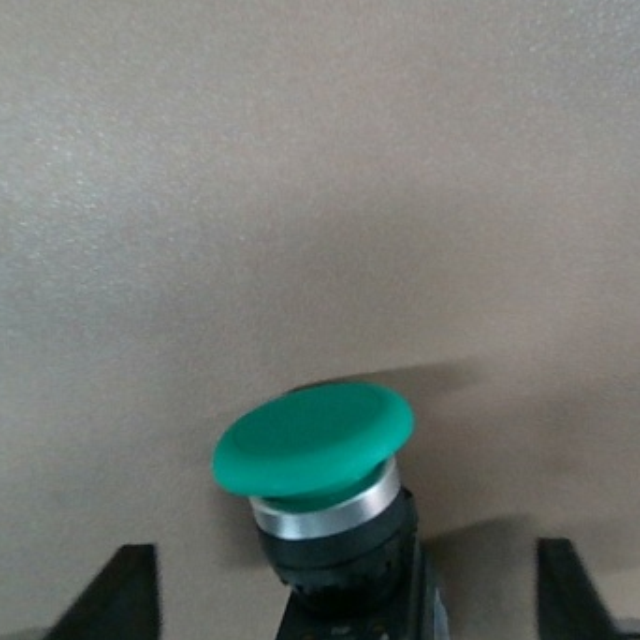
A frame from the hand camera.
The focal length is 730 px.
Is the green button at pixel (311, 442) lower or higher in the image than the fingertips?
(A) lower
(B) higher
B
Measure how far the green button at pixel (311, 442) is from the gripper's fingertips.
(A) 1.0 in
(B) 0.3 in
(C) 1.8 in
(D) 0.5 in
C
